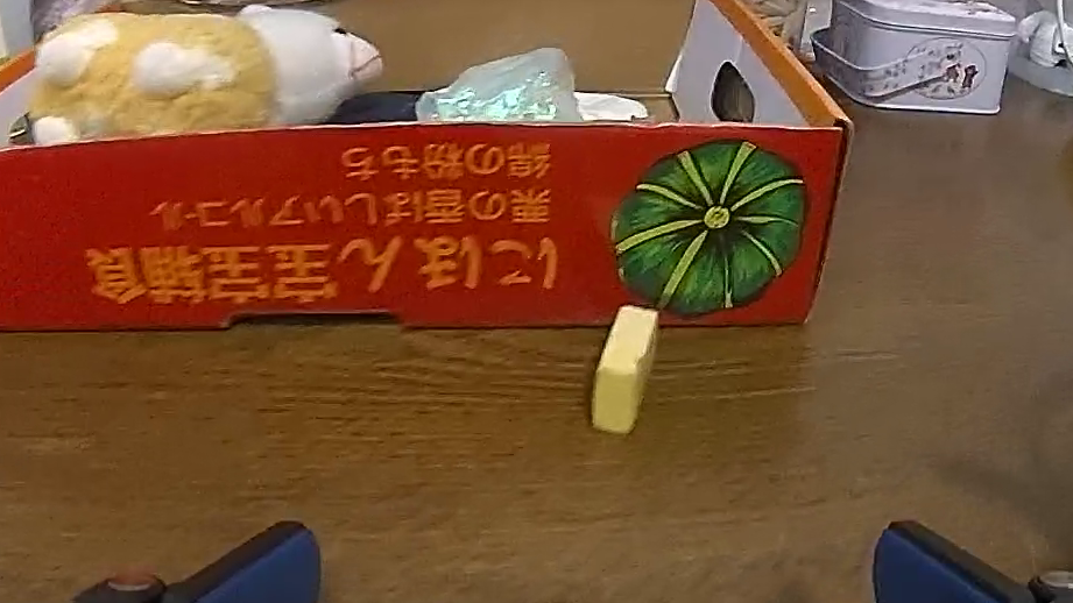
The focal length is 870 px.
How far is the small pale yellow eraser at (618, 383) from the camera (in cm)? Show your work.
Real span ≈ 3.6 cm
Edges: (606, 430), (639, 308)
Span in pixels = √((639 - 606)² + (430 - 308)²) = 126 px
Distance from the camera = focal length · real span / span in pixels = 870 · 3.6 / 126 = 24.9 cm
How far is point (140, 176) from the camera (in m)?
0.232
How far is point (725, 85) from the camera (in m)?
0.368
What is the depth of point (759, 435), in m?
0.237
